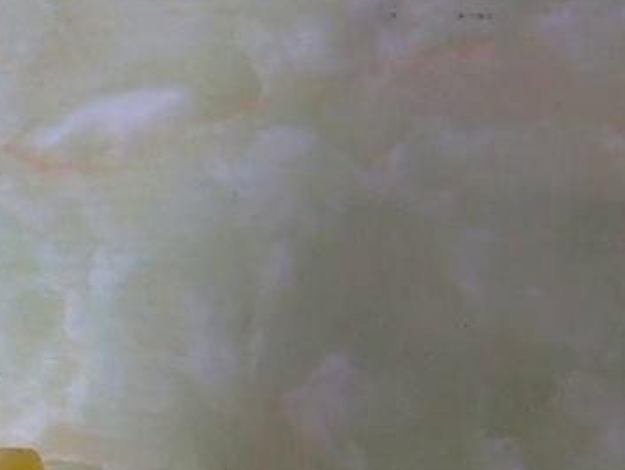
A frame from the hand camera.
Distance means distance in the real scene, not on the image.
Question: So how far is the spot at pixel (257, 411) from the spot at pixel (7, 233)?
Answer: 5.7 cm

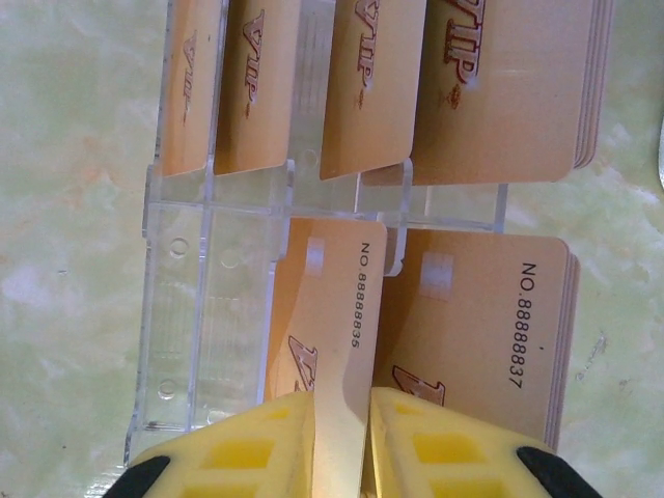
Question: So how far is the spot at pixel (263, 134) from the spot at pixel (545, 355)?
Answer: 9.2 cm

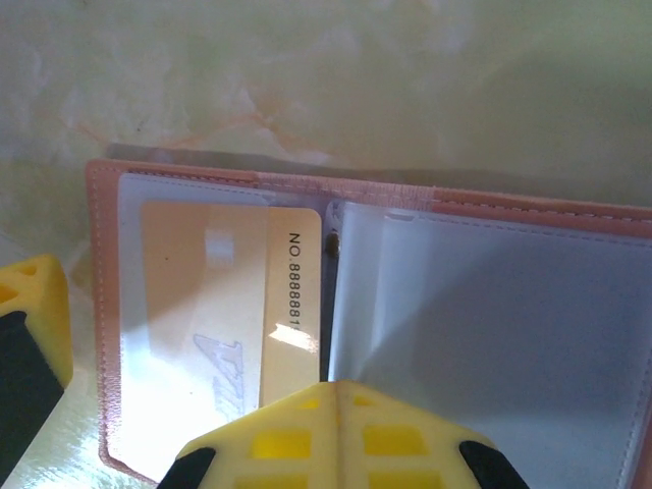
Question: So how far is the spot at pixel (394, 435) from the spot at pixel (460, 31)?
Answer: 8.1 cm

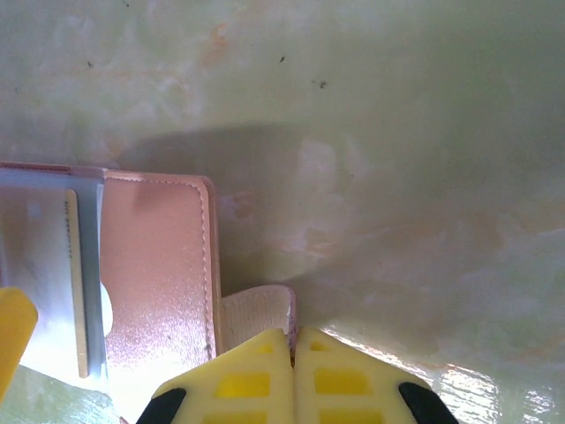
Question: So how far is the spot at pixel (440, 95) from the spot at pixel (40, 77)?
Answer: 17.5 cm

